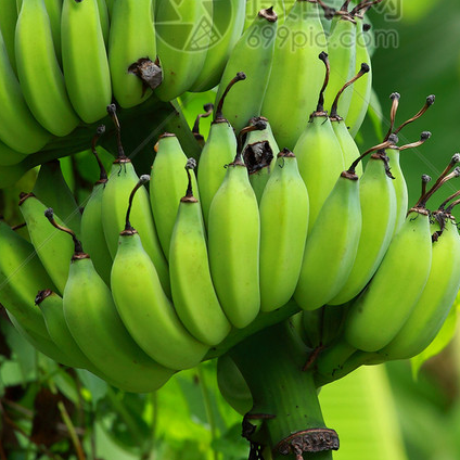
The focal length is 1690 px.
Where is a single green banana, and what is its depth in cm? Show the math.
Location: (193, 272)
Edges: (187, 161), (206, 345)
Size in pixels = √((206 - 187)² + (345 - 161)²) = 185 px
True size ≈ 12.0 cm
Distance from the camera = focal length × true size / size in pixels = 1690 × 12.0 / 185 = 109.6 cm
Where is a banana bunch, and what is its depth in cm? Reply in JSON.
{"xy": [234, 254], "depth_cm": 109.1}
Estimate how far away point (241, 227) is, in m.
1.094
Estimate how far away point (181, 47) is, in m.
1.171
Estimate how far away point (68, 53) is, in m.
1.126
